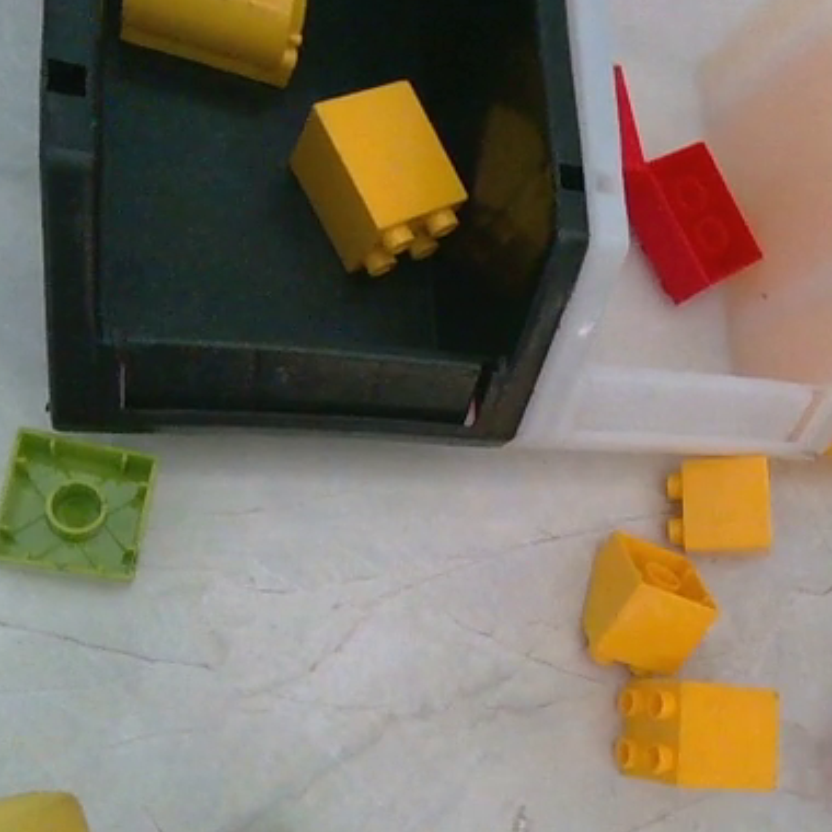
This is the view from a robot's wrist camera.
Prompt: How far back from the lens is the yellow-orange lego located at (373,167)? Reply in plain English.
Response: The image puts the yellow-orange lego located at (373,167) at a depth of 0.238 m.

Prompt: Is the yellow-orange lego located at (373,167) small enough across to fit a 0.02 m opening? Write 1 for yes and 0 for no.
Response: 0

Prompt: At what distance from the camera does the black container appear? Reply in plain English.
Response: By my estimate, the black container is 0.244 m from the camera.

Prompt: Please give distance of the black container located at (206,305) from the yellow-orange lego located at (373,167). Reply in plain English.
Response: The 3D distance between the black container located at (206,305) and the yellow-orange lego located at (373,167) comes to 0.061 m.

